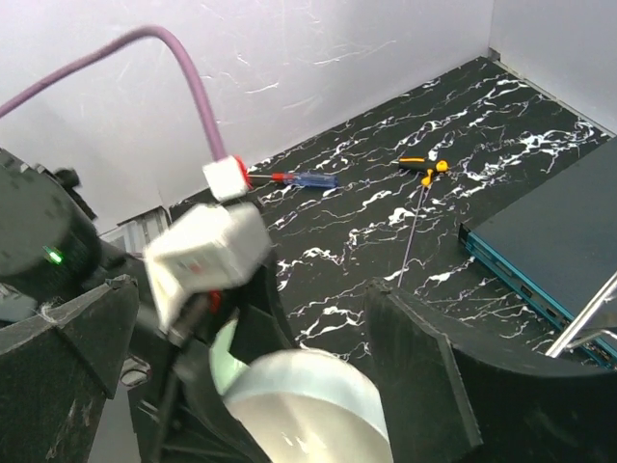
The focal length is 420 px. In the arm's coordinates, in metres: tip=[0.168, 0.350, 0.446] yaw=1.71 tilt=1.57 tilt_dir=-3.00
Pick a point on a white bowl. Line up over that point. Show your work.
White bowl: pixel (313, 410)
Spot straight below the gripper: (306, 385)
Offset right in the image ≈ 0.002 m
Offset up in the image ≈ -0.009 m
Image right, in the arm's axes = (cos(yaw), sin(yaw)) = (cos(1.71), sin(1.71)) = (-0.139, 0.990)
Image up, in the arm's axes = (-sin(yaw), cos(yaw)) = (-0.990, -0.139)
Move = offset right * image right + offset up * image up = 0.002 * (-0.139, 0.990) + (-0.009) * (-0.990, -0.139) = (0.009, 0.003) m
Target = tip + move = (0.168, 0.350) + (0.009, 0.003) = (0.177, 0.353) m
Distance to move = sqrt(0.009^2 + 0.003^2) = 0.009 m
Already lined up (within 0.02 m)? 0.009 < 0.02, so yes
